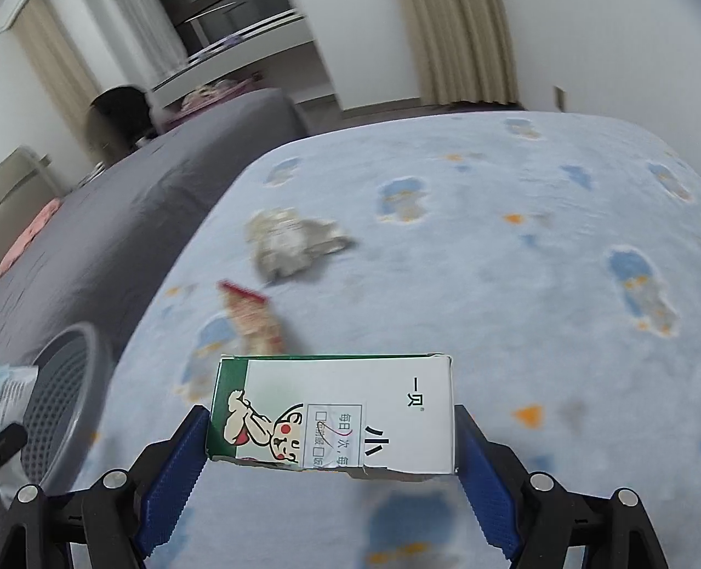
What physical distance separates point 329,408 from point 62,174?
3.132 m

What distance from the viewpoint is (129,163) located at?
3.617 ft

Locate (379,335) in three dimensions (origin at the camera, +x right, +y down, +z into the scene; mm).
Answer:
(19, 33, 220)

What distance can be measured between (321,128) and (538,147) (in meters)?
1.830

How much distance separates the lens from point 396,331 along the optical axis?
0.713ft

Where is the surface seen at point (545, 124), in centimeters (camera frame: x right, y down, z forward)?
(28.3, -24.3, 39.2)

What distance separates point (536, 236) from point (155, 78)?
9.904 feet

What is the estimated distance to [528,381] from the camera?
0.167 metres

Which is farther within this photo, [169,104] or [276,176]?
[169,104]

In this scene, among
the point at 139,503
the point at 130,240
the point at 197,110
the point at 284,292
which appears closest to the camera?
the point at 139,503

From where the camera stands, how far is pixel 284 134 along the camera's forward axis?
3.546 ft

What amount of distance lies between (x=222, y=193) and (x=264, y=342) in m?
0.720

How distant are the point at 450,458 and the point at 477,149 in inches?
14.75

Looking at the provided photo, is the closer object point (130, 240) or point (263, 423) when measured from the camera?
point (263, 423)

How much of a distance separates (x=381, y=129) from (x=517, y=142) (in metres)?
0.205

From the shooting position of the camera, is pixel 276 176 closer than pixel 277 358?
No

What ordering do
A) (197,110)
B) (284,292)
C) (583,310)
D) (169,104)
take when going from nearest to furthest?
(583,310) → (284,292) → (197,110) → (169,104)

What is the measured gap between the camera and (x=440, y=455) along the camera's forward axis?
0.087 metres

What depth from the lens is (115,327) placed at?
51.0 centimetres

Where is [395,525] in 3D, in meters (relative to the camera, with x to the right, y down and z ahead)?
(0.024, 0.116, 0.133)

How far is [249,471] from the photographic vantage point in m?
0.172

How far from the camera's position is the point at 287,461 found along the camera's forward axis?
8.8 cm

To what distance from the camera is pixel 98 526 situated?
0.042 metres
